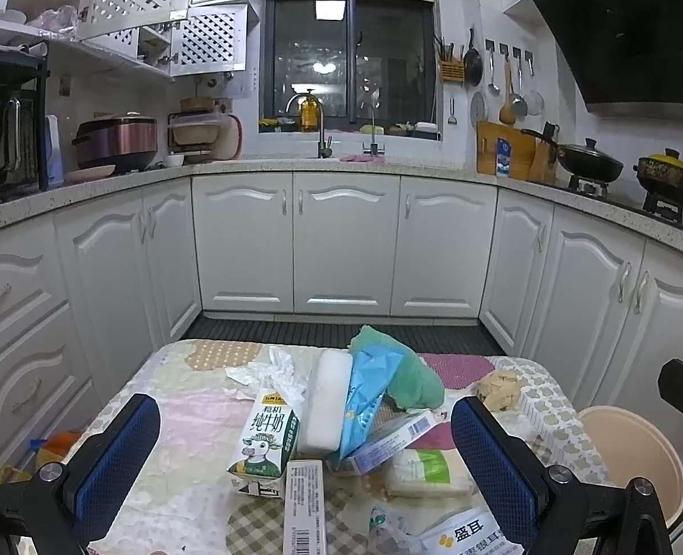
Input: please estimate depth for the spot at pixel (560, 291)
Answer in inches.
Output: 39 inches
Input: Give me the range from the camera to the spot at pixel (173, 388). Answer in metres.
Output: 0.38 metres
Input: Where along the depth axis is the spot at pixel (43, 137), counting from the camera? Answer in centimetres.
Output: 56 centimetres
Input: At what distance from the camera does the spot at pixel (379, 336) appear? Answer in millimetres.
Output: 379 millimetres
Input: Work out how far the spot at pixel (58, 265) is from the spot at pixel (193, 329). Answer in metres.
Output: 0.98 metres
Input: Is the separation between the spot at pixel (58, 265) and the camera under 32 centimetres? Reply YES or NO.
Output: NO
